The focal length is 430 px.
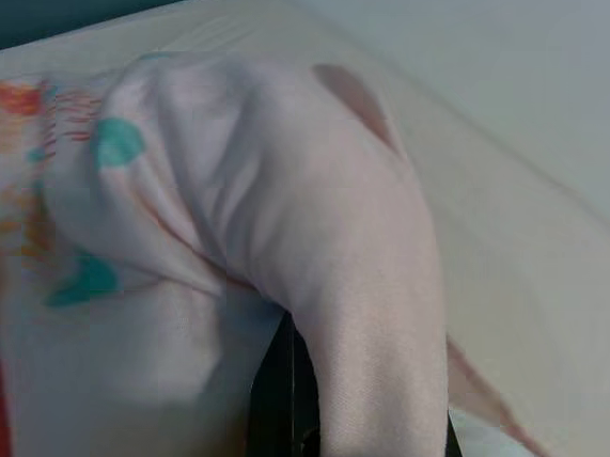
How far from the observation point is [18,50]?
0.393 metres

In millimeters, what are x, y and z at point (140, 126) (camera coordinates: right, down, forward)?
(-45, -28, 117)

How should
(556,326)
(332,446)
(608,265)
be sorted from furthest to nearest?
1. (608,265)
2. (556,326)
3. (332,446)

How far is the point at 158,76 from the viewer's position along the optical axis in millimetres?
128

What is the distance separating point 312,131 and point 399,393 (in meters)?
0.060

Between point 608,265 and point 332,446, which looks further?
point 608,265

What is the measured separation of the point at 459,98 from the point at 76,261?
24.37 inches

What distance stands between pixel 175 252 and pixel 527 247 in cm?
45.6

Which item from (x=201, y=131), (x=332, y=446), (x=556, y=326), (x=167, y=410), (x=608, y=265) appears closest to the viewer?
(x=332, y=446)

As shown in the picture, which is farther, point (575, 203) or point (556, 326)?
point (575, 203)

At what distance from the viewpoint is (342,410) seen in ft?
0.218

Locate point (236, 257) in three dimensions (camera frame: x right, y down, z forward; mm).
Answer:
(-15, 7, 96)

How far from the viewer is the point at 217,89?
0.396ft

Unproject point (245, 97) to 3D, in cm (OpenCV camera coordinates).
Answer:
(-1.6, -3.5, 11.5)

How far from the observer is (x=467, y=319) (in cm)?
37.1

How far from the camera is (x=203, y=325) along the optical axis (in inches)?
3.83

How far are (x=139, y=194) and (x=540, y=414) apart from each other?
0.354 meters

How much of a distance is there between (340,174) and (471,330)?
0.321 m

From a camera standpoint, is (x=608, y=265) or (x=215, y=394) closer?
(x=215, y=394)

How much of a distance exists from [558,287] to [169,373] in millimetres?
460

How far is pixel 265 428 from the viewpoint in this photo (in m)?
0.065

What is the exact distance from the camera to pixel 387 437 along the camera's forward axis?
0.064 metres

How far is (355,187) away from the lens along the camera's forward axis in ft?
0.292
